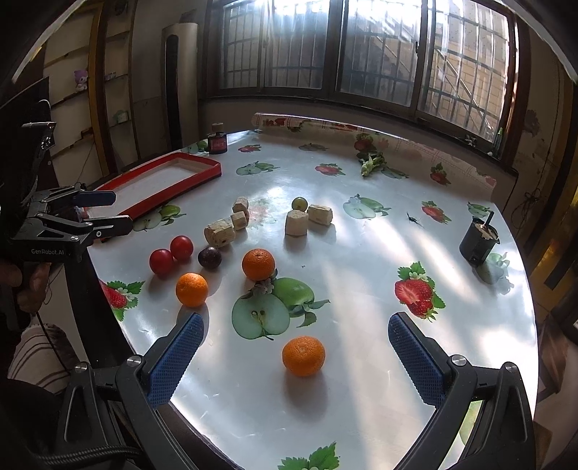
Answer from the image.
<question>Depth-wise, point (282, 344) or the mandarin at (303, 355): which comes first?
A) the mandarin at (303, 355)
B) point (282, 344)</question>
<answer>A)</answer>
<question>Estimate depth: point (216, 78).
A) 67.8 inches
B) 134.8 inches</question>
<answer>A)</answer>
<question>Tell me the distance from the camera to point (322, 216).
A) 56.8 inches
B) 119.5 inches
C) 12.8 inches
D) 27.0 inches</question>
<answer>C)</answer>
<question>Which is closer to the camera if you compare point (273, 232) and point (235, 135)?
A) point (235, 135)
B) point (273, 232)</question>
<answer>B)</answer>
<question>What's the distance to point (115, 160) from the camera position?
A) 59.1 inches
B) 94.3 inches</question>
<answer>A)</answer>
